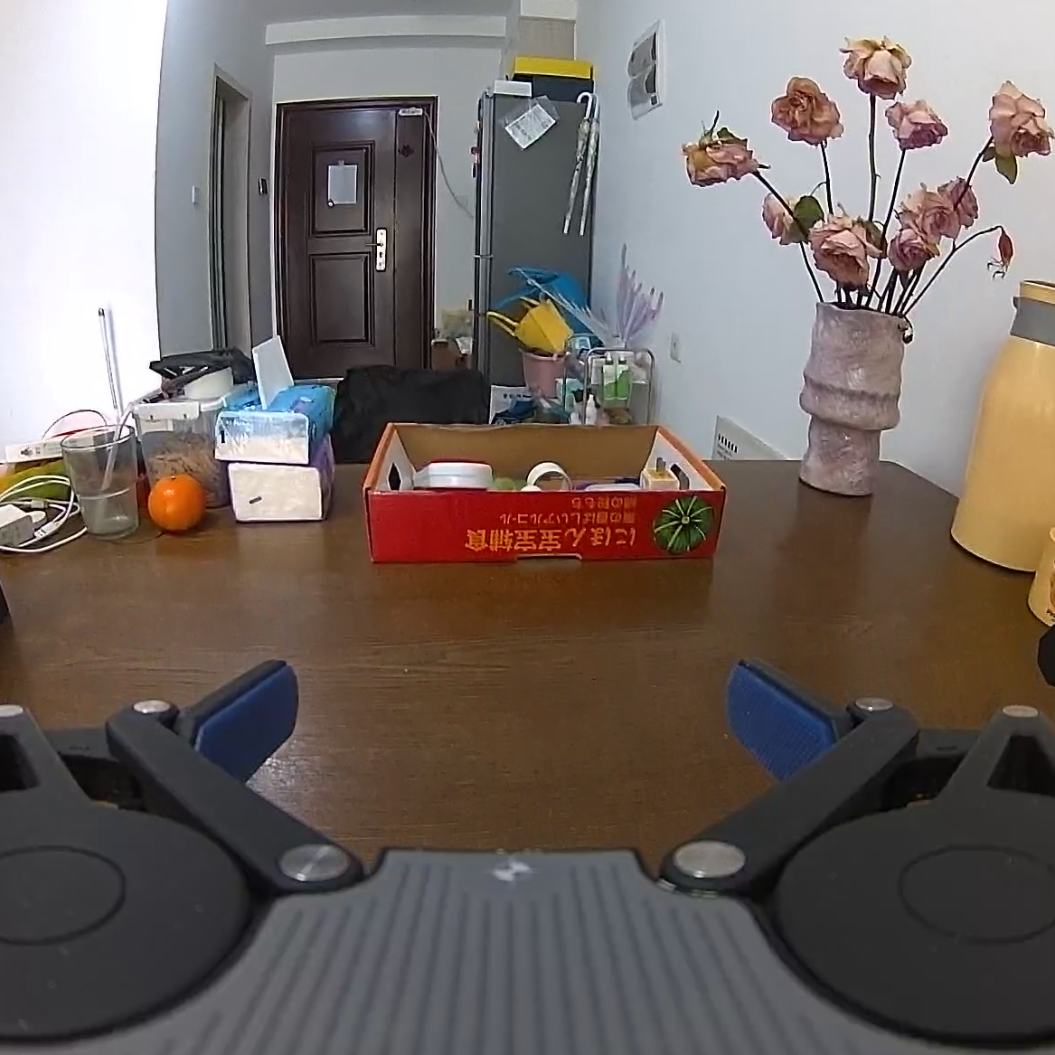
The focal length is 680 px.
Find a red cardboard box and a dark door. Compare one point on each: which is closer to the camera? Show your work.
Red cardboard box: pixel (545, 521), depth ≈ 61.2 cm
Dark door: pixel (355, 231), depth ≈ 462.1 cm
Comparison: 61.2 < 462.1
Closer to the camera: red cardboard box
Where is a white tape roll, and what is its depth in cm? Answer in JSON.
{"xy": [545, 472], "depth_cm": 73.7}
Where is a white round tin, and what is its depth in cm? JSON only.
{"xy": [458, 475], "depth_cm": 57.7}
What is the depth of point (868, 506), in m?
0.787
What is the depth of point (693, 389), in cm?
203.2
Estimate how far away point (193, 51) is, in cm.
253.5
